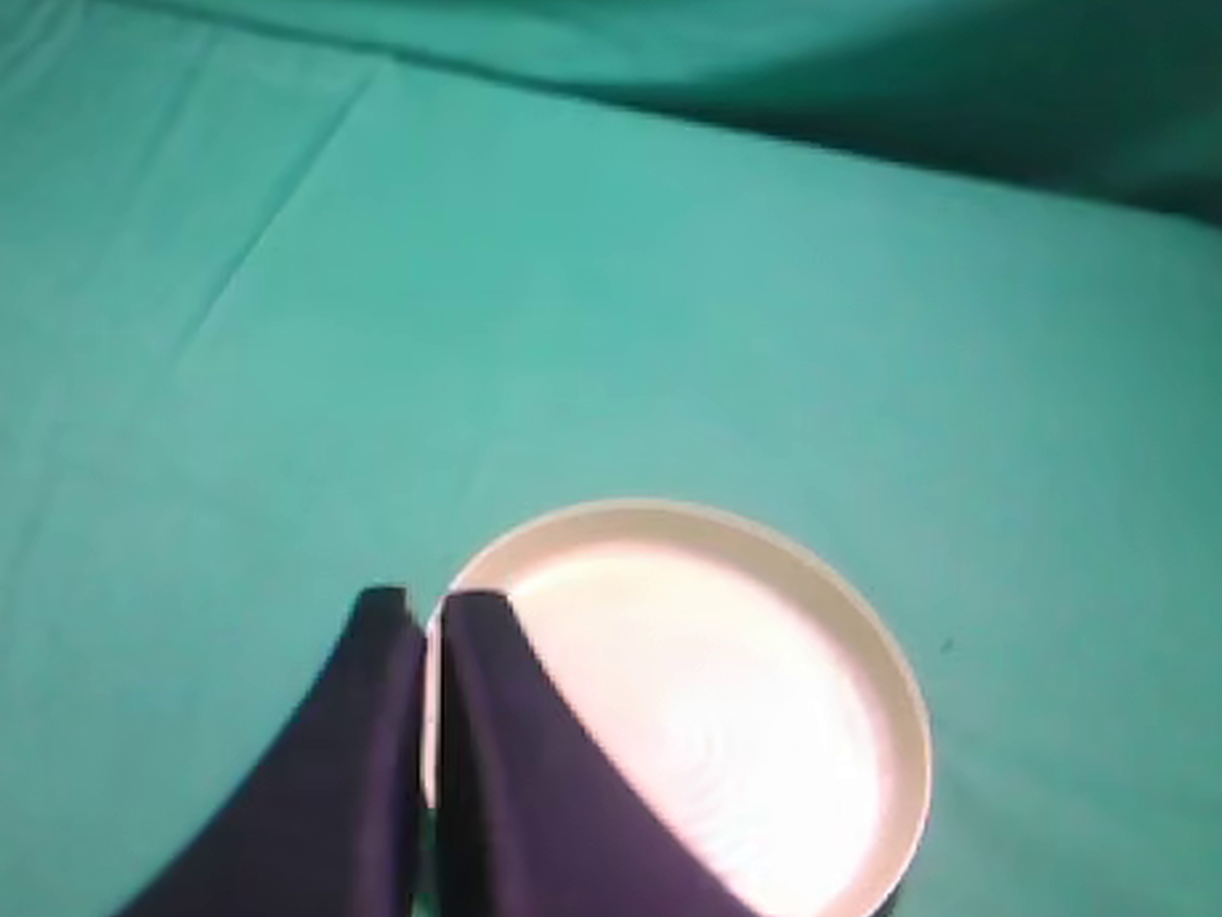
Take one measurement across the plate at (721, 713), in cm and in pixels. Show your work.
True size ≈ 18.0 cm
Opposite edges: (577, 505), (907, 870)
Apparent size = √((907 - 577)² + (870 - 505)²) = 492 px
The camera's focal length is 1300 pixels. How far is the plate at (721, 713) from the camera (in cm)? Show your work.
Distance = focal length × true size / apparent size = 1300 × 18.0 / 492 = 47.6 cm
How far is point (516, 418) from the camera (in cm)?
62.6
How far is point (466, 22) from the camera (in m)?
0.864
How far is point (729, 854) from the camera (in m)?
0.464
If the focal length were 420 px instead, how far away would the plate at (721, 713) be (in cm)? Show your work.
Distance = focal length × true size / apparent size = 420 × 18.0 / 492 = 15.4 cm
